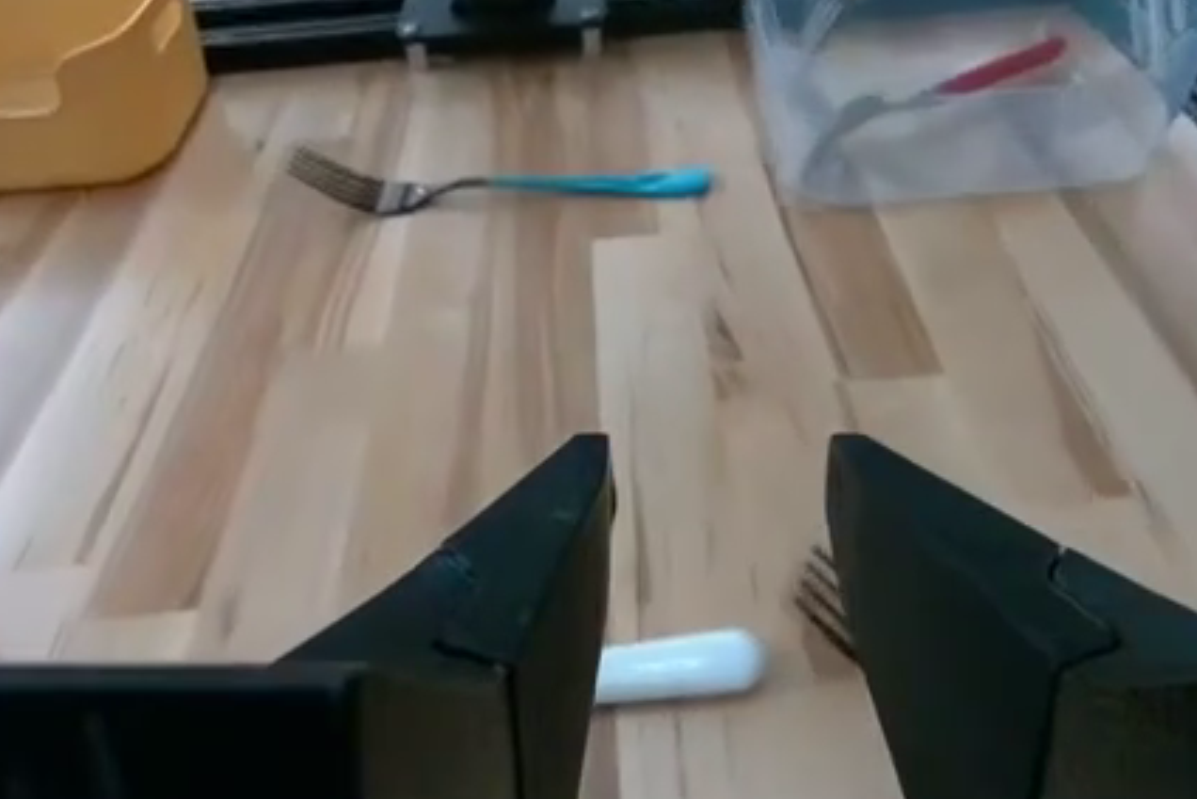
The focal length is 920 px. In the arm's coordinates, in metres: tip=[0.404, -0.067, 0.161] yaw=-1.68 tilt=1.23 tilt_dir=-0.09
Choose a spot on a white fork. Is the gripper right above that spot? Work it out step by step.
White fork: at (684, 667)
Spot straight below the gripper: below the picture
Error right in the picture ≈ -0.008 m
Error up in the picture ≈ 0.067 m
Picture right, in the arm's axes = (cos(yaw), sin(yaw)) = (cos(-1.68), sin(-1.68)) = (-0.109, -0.994)
Picture up, in the arm's axes = (-sin(yaw), cos(yaw)) = (0.994, -0.109)
Move = error right * picture right + error up * picture up = -0.008 * (-0.109, -0.994) + 0.067 * (0.994, -0.109) = (0.067, 0.001) m
Goal = tip + move = (0.404, -0.067) + (0.067, 0.001) = (0.471, -0.066) m
Distance to move = sqrt(0.067^2 + 0.001^2) = 0.067 m
Lined up (within 0.02 m)? 0.067 >= 0.02, so no
